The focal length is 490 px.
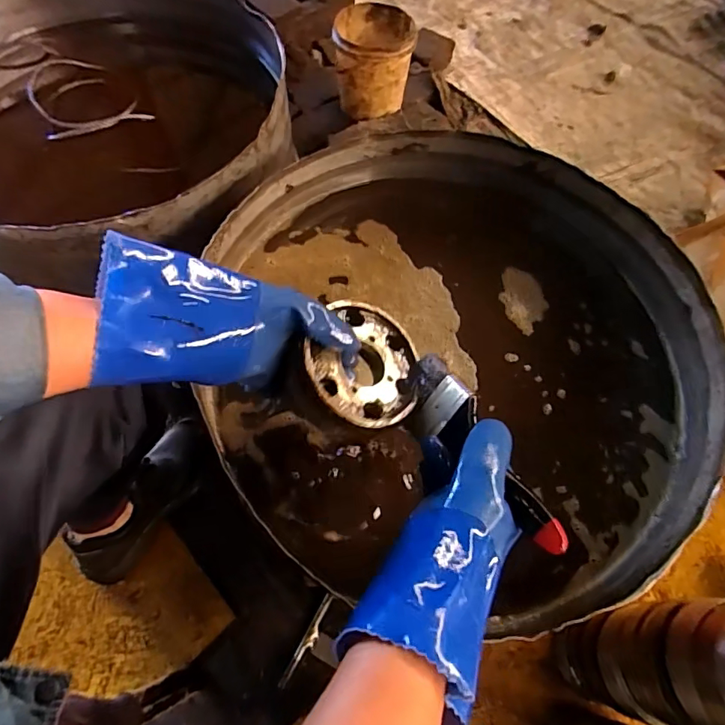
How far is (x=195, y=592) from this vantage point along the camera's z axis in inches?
26.75

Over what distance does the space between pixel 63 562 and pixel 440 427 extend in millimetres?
614

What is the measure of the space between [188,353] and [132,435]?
0.121 m

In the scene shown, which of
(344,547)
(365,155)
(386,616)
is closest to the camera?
(386,616)

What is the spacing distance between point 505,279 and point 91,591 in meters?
0.695

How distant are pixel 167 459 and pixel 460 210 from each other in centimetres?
53.7

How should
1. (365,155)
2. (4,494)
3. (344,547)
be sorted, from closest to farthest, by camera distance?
(4,494), (344,547), (365,155)

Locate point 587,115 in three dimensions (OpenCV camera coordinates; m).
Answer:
(0.483, -0.529, 1.047)

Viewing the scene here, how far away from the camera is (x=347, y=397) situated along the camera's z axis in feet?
1.344

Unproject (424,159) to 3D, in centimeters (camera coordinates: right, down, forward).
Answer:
(8.0, -26.1, 62.8)

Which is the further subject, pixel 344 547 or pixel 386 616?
pixel 344 547

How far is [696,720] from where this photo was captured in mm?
436

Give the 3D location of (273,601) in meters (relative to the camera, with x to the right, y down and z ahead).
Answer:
(-0.124, 0.333, 0.680)

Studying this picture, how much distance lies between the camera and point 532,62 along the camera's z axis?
1097 millimetres

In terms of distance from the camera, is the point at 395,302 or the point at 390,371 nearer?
the point at 390,371

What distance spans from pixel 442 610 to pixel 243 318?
250 millimetres

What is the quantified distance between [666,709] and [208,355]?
0.553m

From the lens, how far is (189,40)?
80.4 cm

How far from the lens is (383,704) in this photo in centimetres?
25.1

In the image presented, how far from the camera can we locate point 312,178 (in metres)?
0.604

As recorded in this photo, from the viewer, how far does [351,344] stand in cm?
41.4

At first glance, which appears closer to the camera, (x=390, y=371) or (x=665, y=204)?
(x=390, y=371)

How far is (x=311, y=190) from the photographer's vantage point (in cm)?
61.6
